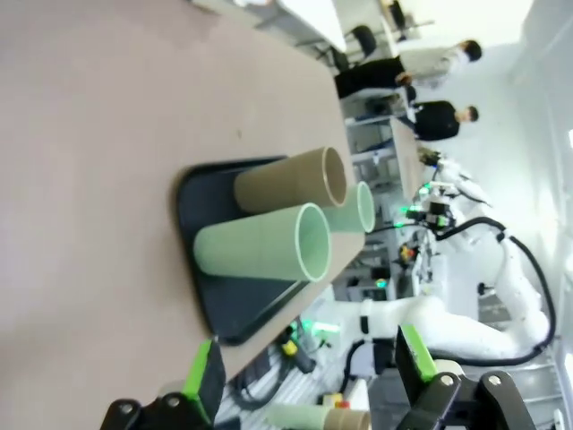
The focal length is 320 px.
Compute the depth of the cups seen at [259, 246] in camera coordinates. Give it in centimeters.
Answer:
Roughly 35.3cm.
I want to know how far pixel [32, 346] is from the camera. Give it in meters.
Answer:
It's about 0.218m away.
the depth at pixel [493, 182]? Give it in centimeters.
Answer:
Roughly 402.0cm.
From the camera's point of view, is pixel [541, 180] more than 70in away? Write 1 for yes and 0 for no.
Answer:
1
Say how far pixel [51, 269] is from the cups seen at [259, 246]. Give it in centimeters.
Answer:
About 21.8cm apart.
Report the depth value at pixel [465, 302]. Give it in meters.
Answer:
2.046m or so.
